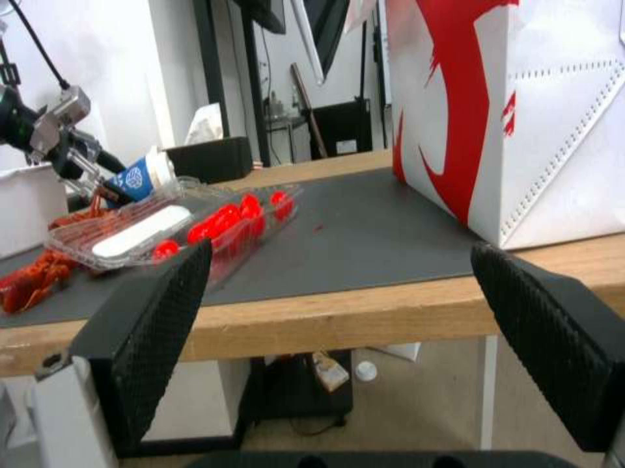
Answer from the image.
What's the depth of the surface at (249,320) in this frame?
Roughly 8.9 inches from the viewpoint.
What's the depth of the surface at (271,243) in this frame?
Roughly 13.5 inches from the viewpoint.
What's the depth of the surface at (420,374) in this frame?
Roughly 52.1 inches from the viewpoint.
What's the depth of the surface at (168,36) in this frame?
Roughly 34.6 inches from the viewpoint.
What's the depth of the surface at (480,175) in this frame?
Roughly 9.9 inches from the viewpoint.
